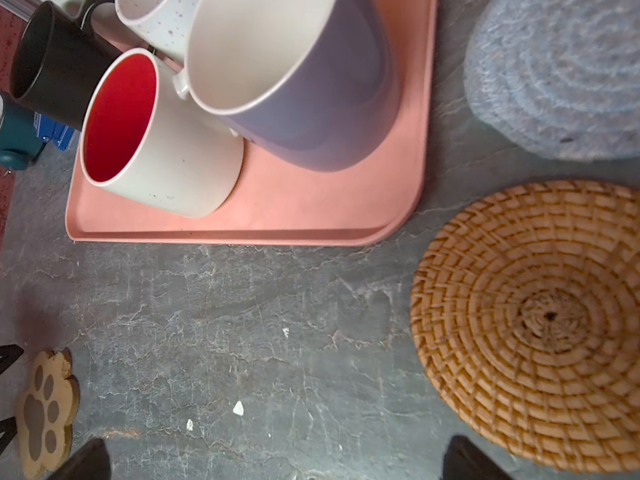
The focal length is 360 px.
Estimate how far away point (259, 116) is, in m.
0.150
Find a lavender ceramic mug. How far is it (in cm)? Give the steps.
Pixel: (261, 37)
Opposite edges: (194, 18), (397, 77)
Size in the image = sqrt((397 - 194)**2 + (77 - 18)**2) = 211 px
Real size ~ 10.6 cm
Distance from the camera = focal length * real size / size in the image = 360 * 10.6 / 211 = 18.1 cm
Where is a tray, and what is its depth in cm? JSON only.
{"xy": [286, 206], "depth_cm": 23.7}
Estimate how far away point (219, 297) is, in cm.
26.3
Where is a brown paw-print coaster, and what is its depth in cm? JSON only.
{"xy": [48, 404], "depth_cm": 37.8}
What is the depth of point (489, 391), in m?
0.156
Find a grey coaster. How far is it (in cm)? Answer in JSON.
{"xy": [627, 50], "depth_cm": 14.4}
